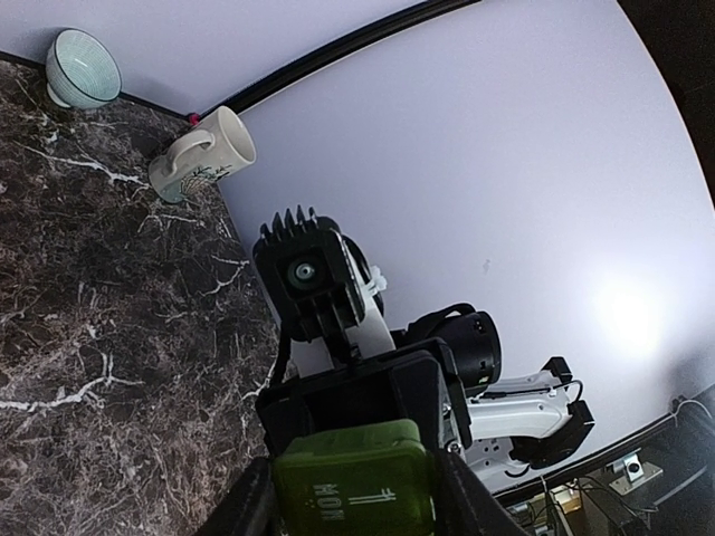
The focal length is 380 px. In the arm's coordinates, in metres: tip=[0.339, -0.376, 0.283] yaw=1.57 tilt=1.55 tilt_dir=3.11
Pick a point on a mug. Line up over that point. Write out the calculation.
Mug: at (217, 150)
Going straight down, the gripper lands at: (3, 512)
Error right in the picture ~ -0.103 m (measured parallel to the ground, though from here the point appears right of the landing spot)
Error up in the picture ~ 0.410 m
Picture right, in the arm's axes = (cos(yaw), sin(yaw)) = (cos(1.57), sin(1.57)) = (0.001, 1.000)
Picture up, in the arm's axes = (-sin(yaw), cos(yaw)) = (-1.000, 0.001)
Move = error right * picture right + error up * picture up = -0.103 * (0.001, 1.000) + 0.410 * (-1.000, 0.001) = (-0.410, -0.103) m
Target = tip + move = (0.339, -0.376) + (-0.410, -0.103) = (-0.071, -0.479) m
Length of the move = sqrt((-0.410)**2 + (-0.103)**2) = 0.423 m
Lined up before moving (within 0.02 m)? 0.423 >= 0.02, so no
